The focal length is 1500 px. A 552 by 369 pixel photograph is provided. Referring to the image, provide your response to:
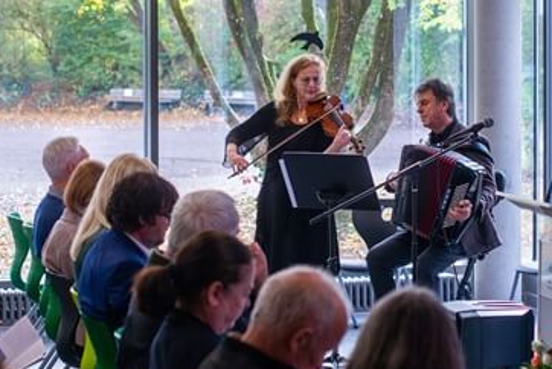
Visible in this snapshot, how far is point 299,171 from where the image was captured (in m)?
7.44

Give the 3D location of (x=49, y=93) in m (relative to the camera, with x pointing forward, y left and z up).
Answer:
(9.93, 1.51, 0.60)

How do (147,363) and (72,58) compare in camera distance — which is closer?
(147,363)

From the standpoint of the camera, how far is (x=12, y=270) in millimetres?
7717

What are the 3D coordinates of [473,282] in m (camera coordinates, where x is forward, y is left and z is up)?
(10.24, -1.34, -0.67)

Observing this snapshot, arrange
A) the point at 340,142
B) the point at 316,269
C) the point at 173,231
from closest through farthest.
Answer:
the point at 316,269 < the point at 173,231 < the point at 340,142

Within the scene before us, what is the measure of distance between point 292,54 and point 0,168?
6.89 feet

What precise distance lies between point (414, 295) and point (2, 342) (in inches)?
81.0

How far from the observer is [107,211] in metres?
5.33

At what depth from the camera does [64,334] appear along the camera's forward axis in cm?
620

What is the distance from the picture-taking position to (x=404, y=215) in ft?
26.5

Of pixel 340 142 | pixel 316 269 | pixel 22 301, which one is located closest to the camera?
pixel 316 269

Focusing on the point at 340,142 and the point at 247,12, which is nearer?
the point at 340,142

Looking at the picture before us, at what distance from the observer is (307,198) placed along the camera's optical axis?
7.46m

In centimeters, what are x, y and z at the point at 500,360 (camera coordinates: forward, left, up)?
(629, -94, -73)

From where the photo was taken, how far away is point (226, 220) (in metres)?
4.99

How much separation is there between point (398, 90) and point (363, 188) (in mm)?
3121

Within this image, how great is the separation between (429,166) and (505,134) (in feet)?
7.28

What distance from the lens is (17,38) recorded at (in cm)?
986

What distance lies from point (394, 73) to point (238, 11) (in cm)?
119

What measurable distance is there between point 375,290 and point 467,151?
1.08 meters

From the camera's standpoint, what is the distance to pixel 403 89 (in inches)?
410
